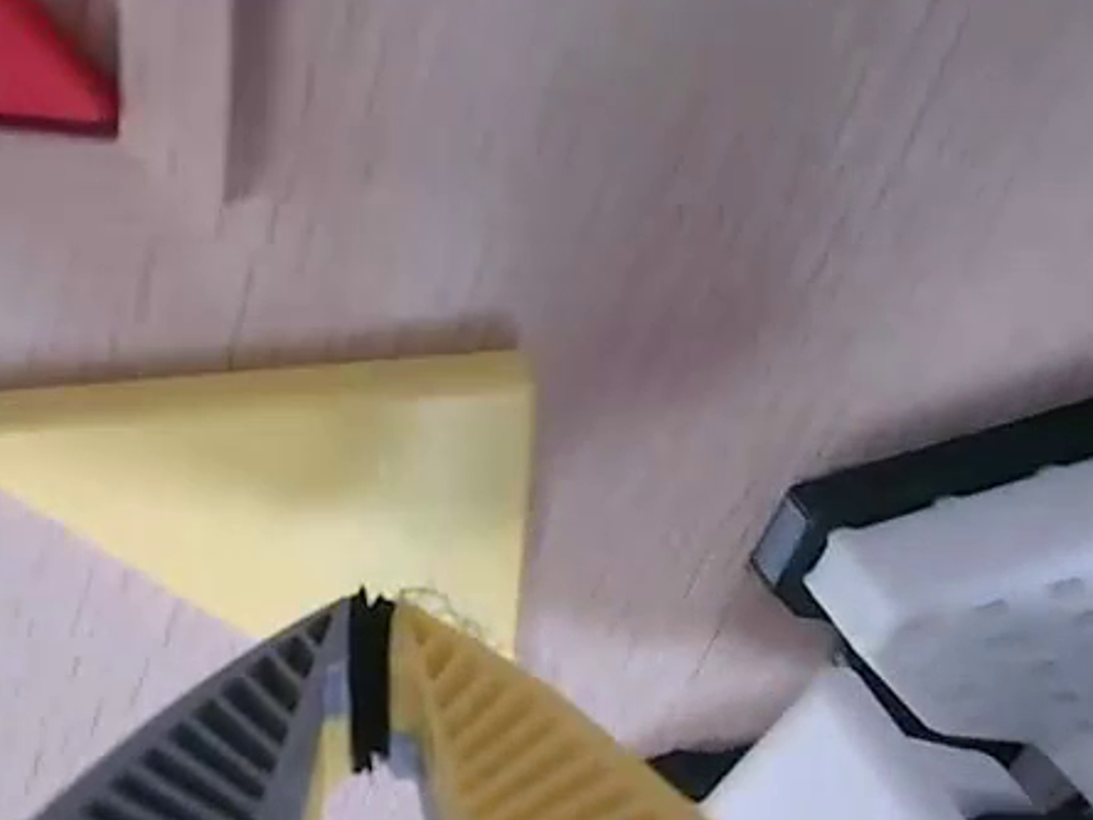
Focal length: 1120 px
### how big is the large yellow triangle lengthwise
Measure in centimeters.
6.3 cm.

